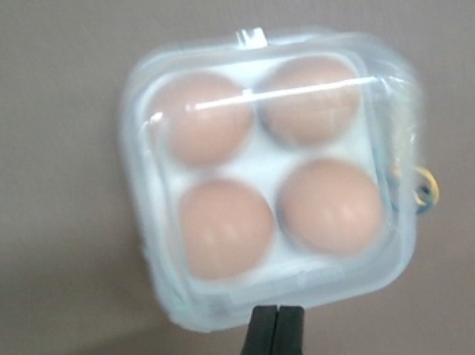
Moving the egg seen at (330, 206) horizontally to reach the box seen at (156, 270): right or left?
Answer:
left
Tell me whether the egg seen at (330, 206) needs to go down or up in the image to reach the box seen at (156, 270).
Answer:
down
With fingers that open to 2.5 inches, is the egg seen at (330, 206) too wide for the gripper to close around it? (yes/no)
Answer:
no
